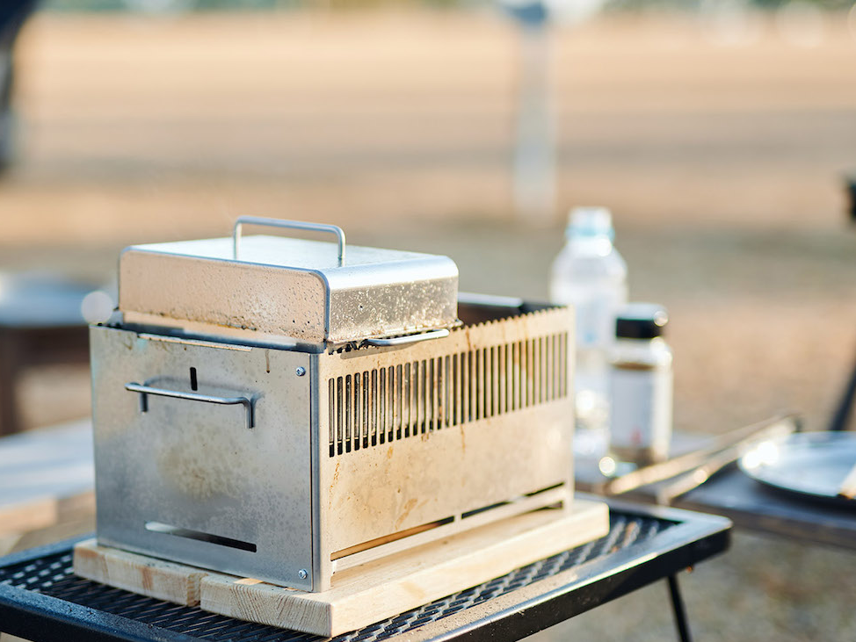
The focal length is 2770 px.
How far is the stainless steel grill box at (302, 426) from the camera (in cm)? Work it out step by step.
Edge pixels: (92, 401), (573, 401)
Real size ≈ 29.8 cm
Size in pixels = 573 - 92 = 481 px
Depth = focal length · real size / size in pixels = 2770 · 29.8 / 481 = 171.6 cm
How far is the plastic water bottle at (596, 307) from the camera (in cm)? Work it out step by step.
Edge pixels: (588, 206), (588, 456)
Real size ≈ 19.6 cm
Size in pixels = 456 - 206 = 250 px
Depth = focal length · real size / size in pixels = 2770 · 19.6 / 250 = 217.2 cm
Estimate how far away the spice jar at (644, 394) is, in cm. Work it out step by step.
Edge pixels: (640, 303), (640, 466)
Real size ≈ 11.9 cm
Size in pixels = 466 - 303 = 163 px
Depth = focal length · real size / size in pixels = 2770 · 11.9 / 163 = 202.2 cm
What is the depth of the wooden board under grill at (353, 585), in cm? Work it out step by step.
Edge pixels: (73, 572), (609, 528)
Real size ≈ 33.6 cm
Size in pixels = √((609 - 73)² + (572 - 528)²) = 538 px
Depth = focal length · real size / size in pixels = 2770 · 33.6 / 538 = 173.0 cm
